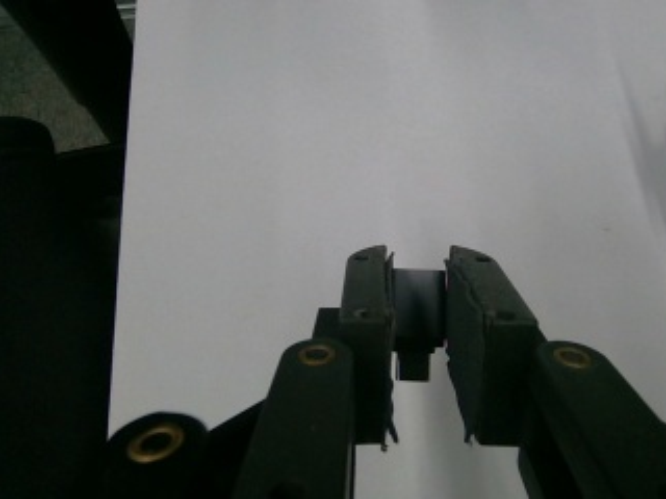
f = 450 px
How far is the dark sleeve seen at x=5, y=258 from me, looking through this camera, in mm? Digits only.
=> 198
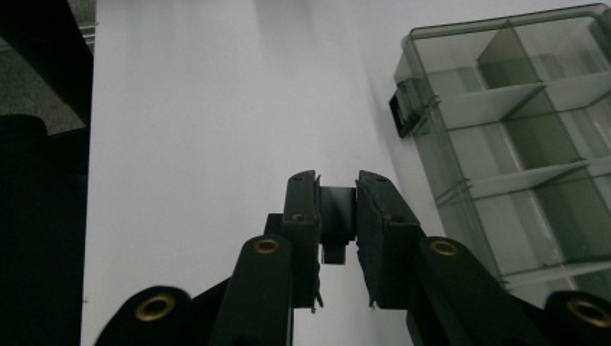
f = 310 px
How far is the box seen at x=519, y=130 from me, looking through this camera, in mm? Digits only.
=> 195
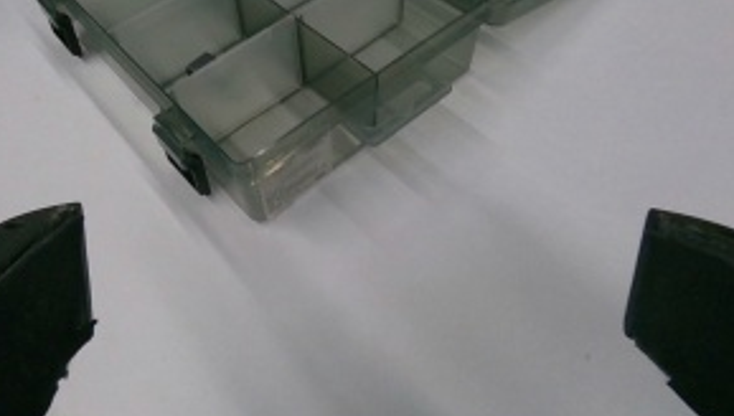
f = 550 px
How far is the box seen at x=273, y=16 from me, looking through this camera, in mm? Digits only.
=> 236
